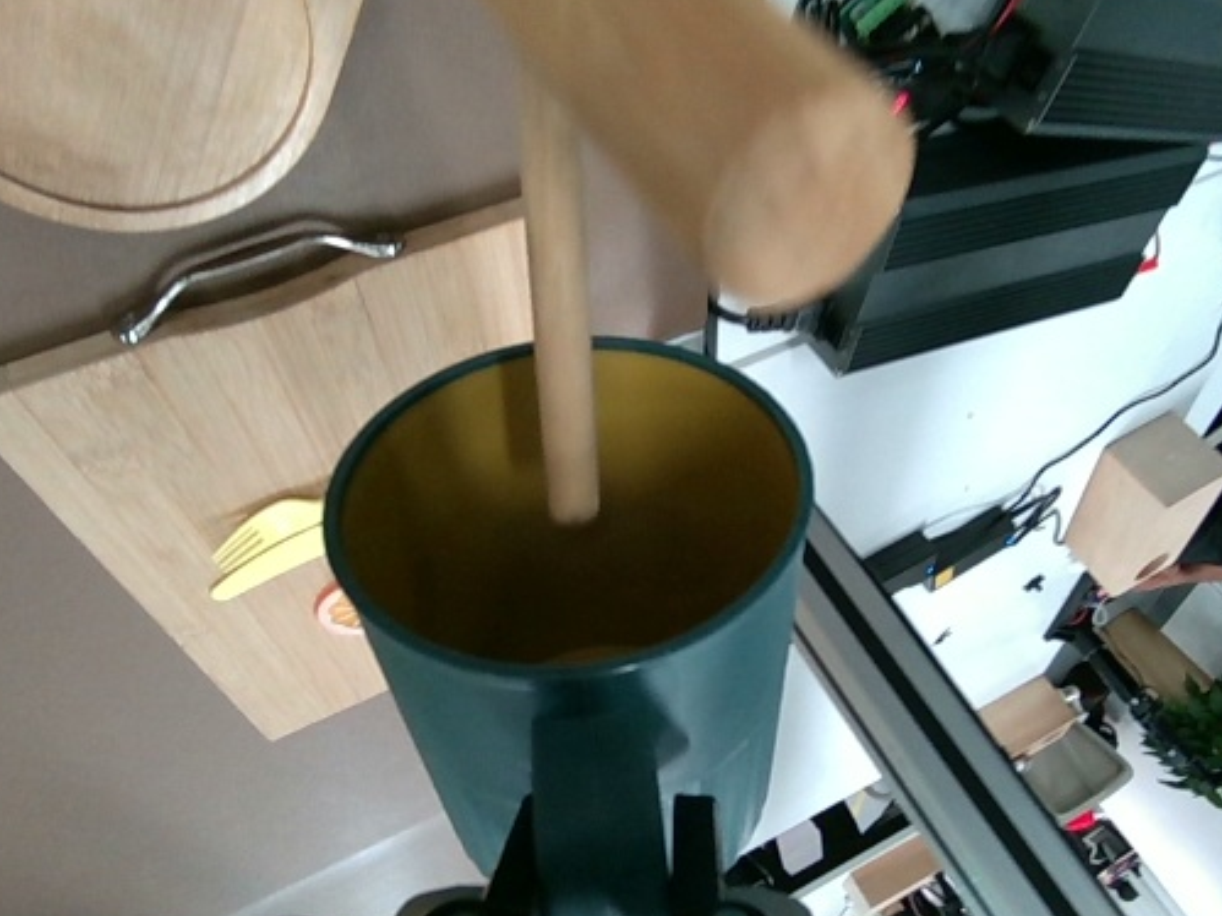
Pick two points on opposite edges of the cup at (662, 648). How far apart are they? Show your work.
Actual size ~ 6.7 cm
Opposite edges: (427, 759), (795, 587)
Size in pixels = sqrt((795 - 427)**2 + (759 - 587)**2) = 406 px
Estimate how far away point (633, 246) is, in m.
0.474
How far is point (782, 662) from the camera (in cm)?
16.7
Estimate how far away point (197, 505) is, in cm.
44.2
